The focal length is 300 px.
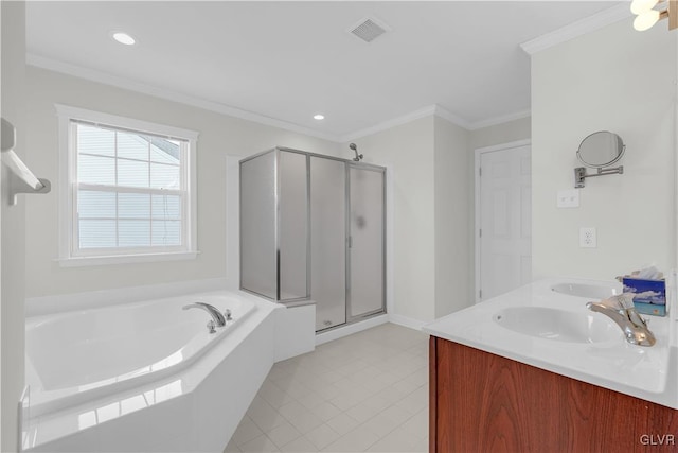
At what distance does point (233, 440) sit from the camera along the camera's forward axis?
166cm

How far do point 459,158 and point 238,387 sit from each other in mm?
3333

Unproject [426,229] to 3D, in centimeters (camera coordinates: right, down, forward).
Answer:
(100, 4, 346)

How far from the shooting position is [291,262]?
2988mm

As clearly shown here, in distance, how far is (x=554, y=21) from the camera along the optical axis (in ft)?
6.36

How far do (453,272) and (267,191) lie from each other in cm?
234

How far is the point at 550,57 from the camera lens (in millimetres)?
2084

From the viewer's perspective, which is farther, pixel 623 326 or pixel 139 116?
pixel 139 116

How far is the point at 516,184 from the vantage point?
348cm

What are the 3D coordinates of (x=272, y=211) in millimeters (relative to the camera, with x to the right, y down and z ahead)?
(-639, -143, 2932)

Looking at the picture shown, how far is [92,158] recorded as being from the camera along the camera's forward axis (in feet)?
8.52

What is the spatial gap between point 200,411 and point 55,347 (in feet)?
5.19

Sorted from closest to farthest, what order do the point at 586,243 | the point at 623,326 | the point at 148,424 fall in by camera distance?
the point at 623,326
the point at 148,424
the point at 586,243

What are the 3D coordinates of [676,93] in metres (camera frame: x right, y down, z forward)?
(1.67, -0.66, 1.50)

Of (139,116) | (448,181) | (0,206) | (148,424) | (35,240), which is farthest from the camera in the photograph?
(448,181)

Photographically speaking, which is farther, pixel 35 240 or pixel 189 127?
pixel 189 127

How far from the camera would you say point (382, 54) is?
7.60 ft

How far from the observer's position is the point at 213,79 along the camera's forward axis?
2.68 meters

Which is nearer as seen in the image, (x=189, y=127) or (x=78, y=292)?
(x=78, y=292)

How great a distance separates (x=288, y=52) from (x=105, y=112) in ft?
5.55

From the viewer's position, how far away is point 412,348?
9.68 feet

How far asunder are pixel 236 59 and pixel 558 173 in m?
2.48

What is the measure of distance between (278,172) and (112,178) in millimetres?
1437
